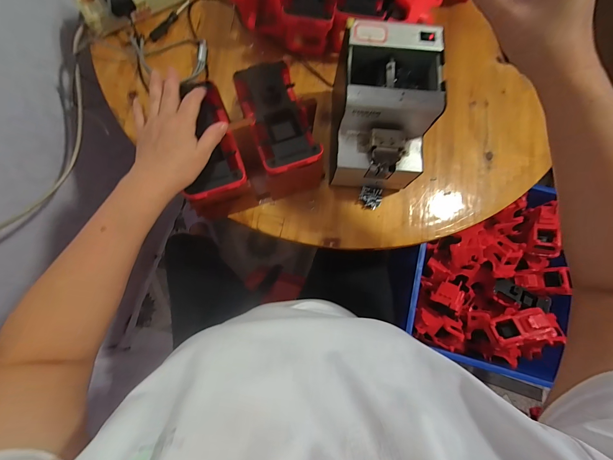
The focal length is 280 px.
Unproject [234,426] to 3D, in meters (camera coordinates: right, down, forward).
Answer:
(-0.044, 0.121, 0.173)

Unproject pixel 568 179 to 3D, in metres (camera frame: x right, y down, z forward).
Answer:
(0.247, -0.048, 0.264)

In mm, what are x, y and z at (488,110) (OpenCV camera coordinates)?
(333, -218, 512)

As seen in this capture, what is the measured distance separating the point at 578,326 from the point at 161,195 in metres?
0.429

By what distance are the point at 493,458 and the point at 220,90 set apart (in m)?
0.569

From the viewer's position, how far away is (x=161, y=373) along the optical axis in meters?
0.216

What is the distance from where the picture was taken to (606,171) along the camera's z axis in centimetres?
23.7

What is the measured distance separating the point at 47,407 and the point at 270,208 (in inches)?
13.06

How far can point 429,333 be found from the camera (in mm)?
868

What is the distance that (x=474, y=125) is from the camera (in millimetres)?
508

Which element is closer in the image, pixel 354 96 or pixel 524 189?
pixel 354 96

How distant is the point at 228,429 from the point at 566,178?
0.353m

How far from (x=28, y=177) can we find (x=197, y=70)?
0.442 metres

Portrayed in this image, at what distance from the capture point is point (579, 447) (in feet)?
0.498

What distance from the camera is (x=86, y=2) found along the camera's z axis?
0.473 metres

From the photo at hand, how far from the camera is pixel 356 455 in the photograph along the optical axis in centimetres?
15.9

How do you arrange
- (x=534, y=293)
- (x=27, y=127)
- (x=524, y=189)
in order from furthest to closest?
1. (x=534, y=293)
2. (x=27, y=127)
3. (x=524, y=189)

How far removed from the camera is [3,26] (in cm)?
47.1

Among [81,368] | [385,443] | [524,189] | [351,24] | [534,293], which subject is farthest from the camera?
[534,293]

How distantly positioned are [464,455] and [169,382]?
0.653 ft

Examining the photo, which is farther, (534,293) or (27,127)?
(534,293)

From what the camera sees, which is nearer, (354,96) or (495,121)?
(354,96)

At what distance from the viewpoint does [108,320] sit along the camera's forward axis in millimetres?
305
